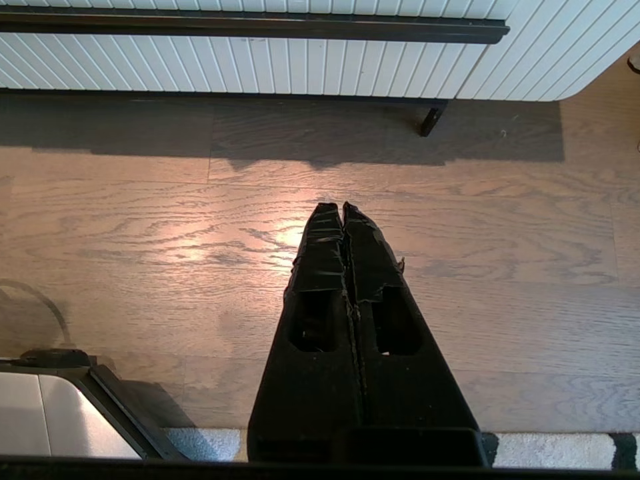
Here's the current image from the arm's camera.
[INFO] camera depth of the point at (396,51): 0.47 m
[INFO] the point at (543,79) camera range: 0.52 m
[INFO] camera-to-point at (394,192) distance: 0.66 m
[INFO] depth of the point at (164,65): 0.50 m
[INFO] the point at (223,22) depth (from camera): 0.41 m
